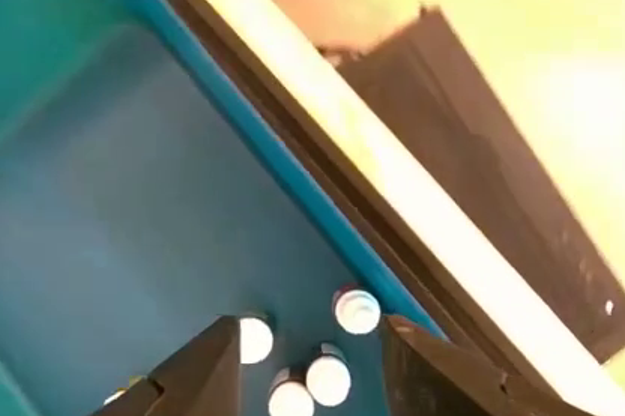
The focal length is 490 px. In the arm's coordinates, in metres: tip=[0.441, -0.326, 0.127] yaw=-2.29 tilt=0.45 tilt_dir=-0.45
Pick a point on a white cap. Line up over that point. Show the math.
White cap: pixel (356, 304)
Spot straight below the gripper: (323, 308)
Error right in the picture: about 0.014 m
Error up in the picture: about 0.004 m
Picture right, in the arm's axes = (cos(yaw), sin(yaw)) = (cos(-2.29), sin(-2.29)) = (-0.659, -0.752)
Picture up, in the arm's axes = (-sin(yaw), cos(yaw)) = (0.752, -0.659)
Move = error right * picture right + error up * picture up = 0.014 * (-0.659, -0.752) + 0.004 * (0.752, -0.659) = (-0.006, -0.013) m
New position = tip + move = (0.441, -0.326) + (-0.006, -0.013) = (0.435, -0.339) m
Length of the move = sqrt((-0.006)^2 + (-0.013)^2) = 0.014 m
Lined up to begin with (within 0.02 m)? 0.014 < 0.02, so yes
